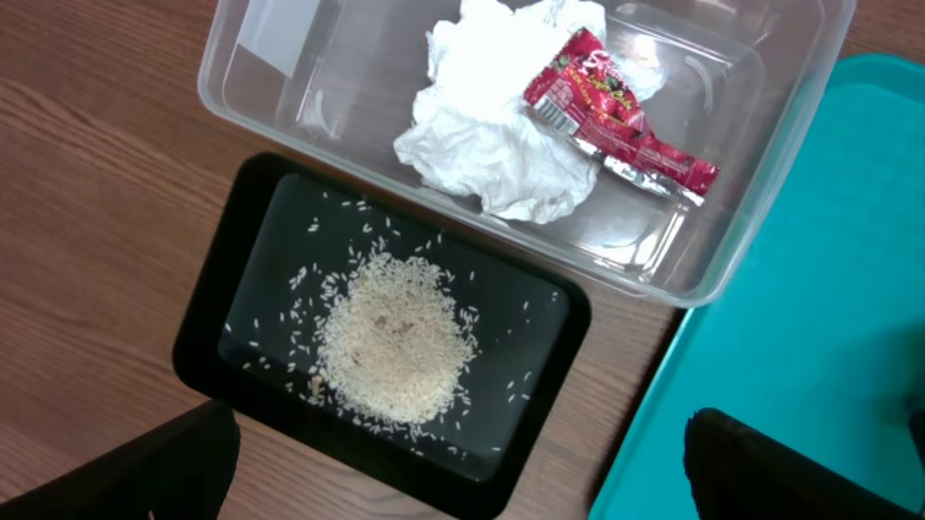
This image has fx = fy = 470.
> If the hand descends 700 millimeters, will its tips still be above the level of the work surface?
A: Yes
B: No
B: No
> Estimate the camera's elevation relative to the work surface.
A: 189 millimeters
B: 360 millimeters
B: 360 millimeters
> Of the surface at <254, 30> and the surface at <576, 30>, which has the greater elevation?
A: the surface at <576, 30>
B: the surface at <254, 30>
B: the surface at <254, 30>
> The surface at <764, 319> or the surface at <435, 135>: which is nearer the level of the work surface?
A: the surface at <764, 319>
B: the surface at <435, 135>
A: the surface at <764, 319>
